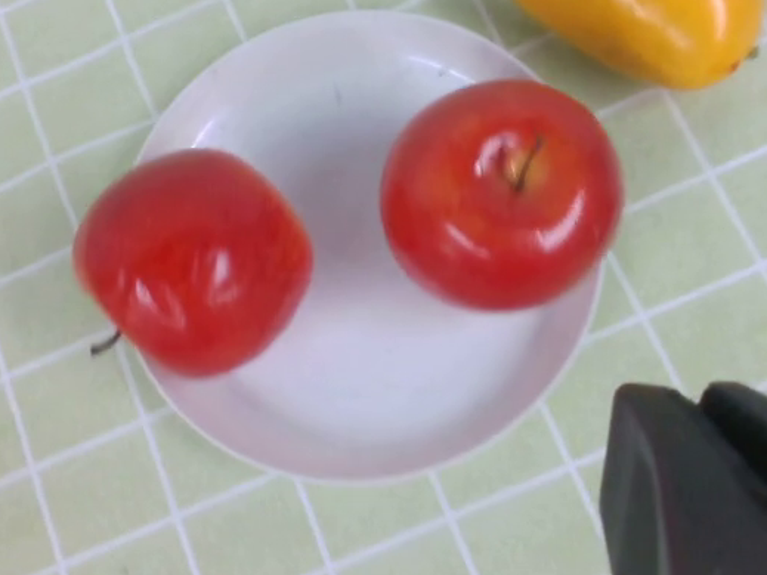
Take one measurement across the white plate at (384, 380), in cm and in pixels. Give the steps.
Actual size ≈ 19.1 cm
Opposite edges: (273, 30), (424, 469)
Size in pixels = √((424 - 273)² + (469 - 30)²) = 464 px
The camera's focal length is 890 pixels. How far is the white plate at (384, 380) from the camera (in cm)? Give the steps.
Depth = focal length × actual size / size in pixels = 890 × 19.1 / 464 = 36.6 cm
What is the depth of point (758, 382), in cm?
32.7
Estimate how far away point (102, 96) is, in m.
0.400
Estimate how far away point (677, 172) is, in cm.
35.3
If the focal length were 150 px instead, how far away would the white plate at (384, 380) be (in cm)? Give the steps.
Depth = focal length × actual size / size in pixels = 150 × 19.1 / 464 = 6.2 cm
